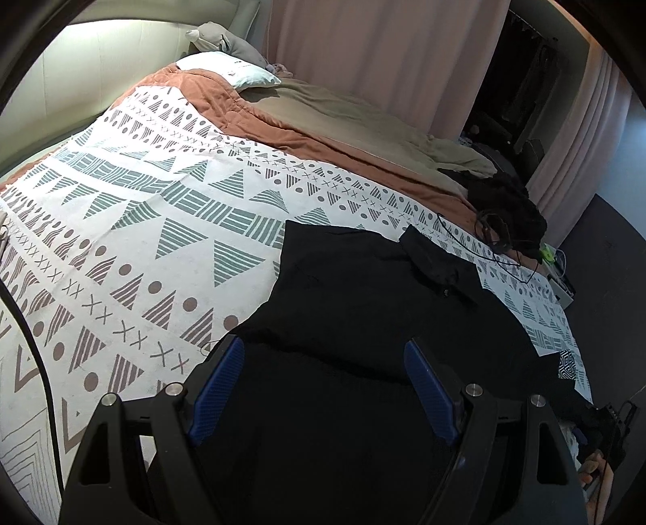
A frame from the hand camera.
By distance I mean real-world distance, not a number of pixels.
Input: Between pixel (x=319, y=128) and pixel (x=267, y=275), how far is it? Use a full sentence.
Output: Pixel (x=319, y=128) lies at a distance from pixel (x=267, y=275) of about 61.8 centimetres.
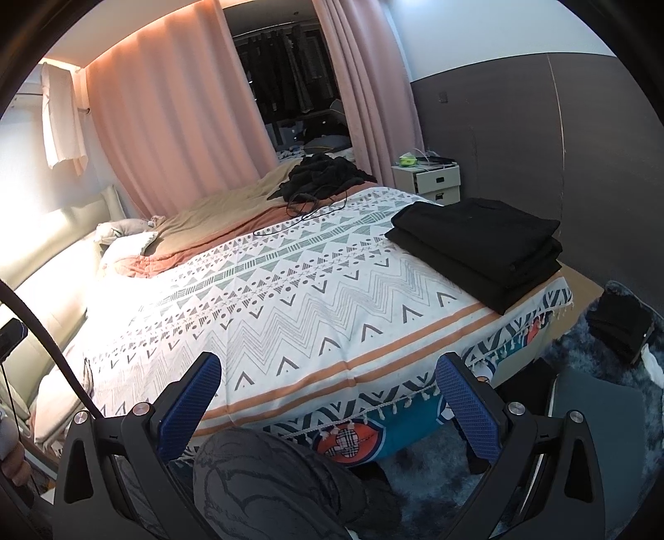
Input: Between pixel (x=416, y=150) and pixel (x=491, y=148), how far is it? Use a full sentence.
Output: Pixel (x=416, y=150) lies at a distance from pixel (x=491, y=148) of about 79.6 centimetres.
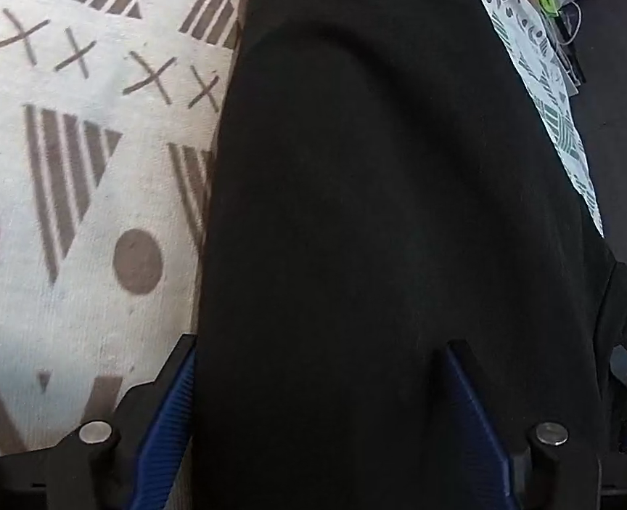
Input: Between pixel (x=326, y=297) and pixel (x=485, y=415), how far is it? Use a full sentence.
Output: Pixel (x=326, y=297) lies at a distance from pixel (x=485, y=415) of about 4.6 centimetres.
